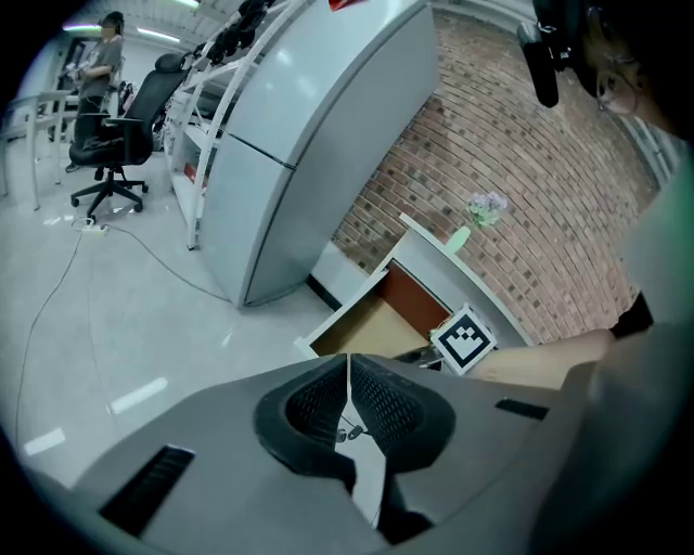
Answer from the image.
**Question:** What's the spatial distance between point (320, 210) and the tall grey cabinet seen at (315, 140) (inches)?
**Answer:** Straight line: 13.3 in.

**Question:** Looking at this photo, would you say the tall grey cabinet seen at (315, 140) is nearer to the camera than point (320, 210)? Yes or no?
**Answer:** Yes

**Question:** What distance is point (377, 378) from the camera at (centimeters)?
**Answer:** Estimated at 7.0 cm.

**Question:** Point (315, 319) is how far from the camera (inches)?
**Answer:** Maybe 39.6 in.

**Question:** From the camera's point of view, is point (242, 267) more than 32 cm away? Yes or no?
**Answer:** Yes

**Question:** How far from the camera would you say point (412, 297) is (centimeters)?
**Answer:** I'd say 42.6 cm.

